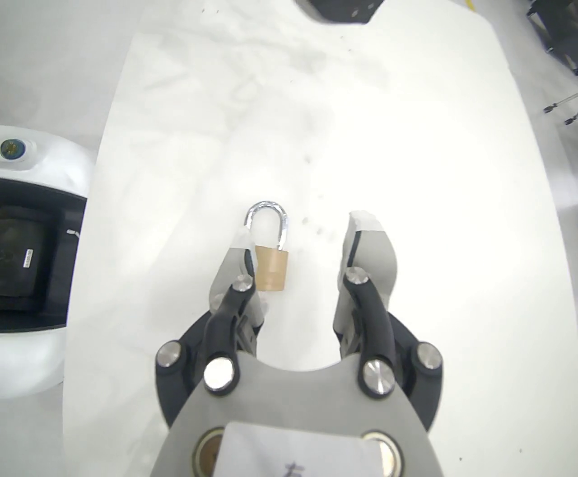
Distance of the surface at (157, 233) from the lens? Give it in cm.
18.2 centimeters, roughly.
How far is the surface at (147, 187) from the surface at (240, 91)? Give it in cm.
My estimate is 14.0 centimeters.
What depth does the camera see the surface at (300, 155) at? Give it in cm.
About 22.5 centimeters from the camera.
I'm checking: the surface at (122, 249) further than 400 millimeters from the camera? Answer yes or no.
No
